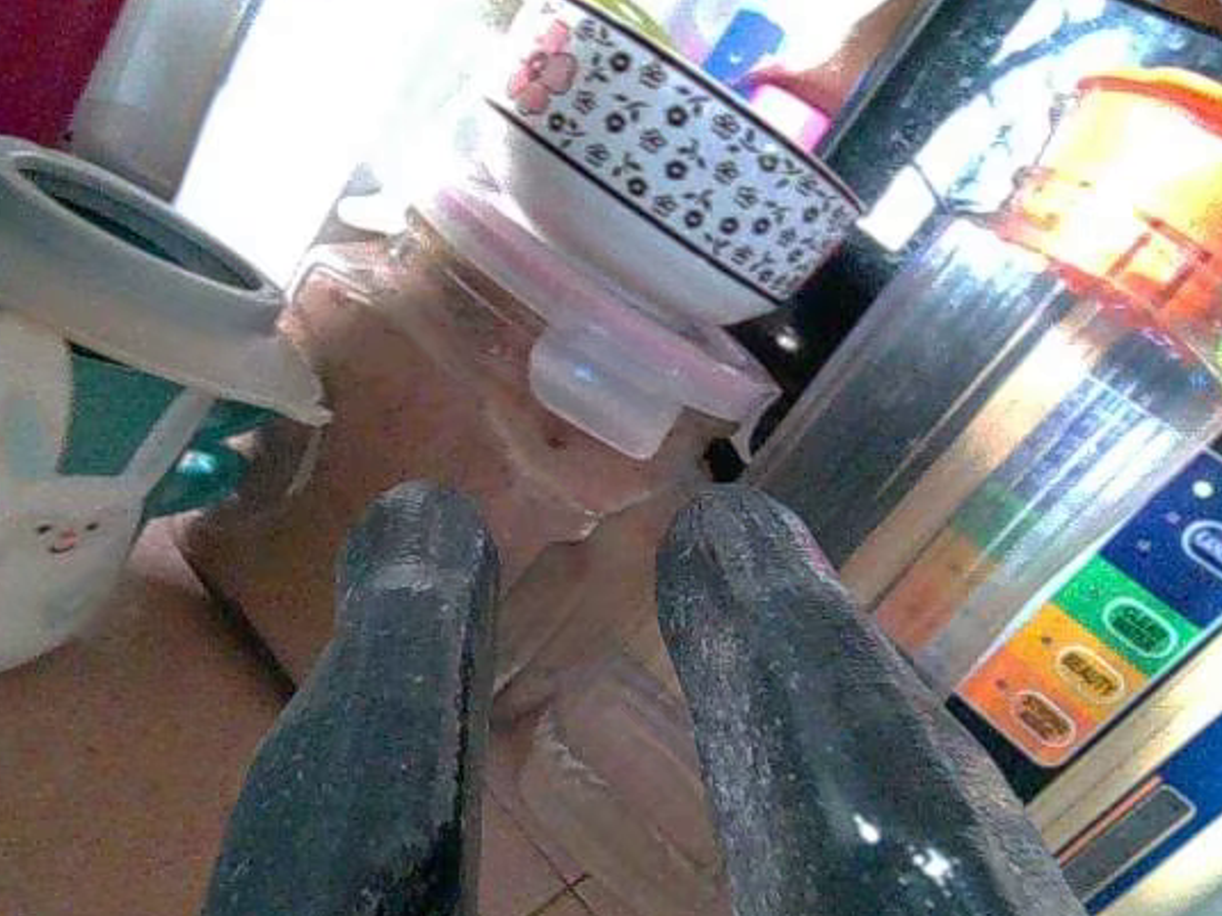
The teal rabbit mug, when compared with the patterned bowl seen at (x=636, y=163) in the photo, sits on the left.
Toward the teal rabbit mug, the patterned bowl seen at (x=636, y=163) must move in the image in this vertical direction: down.
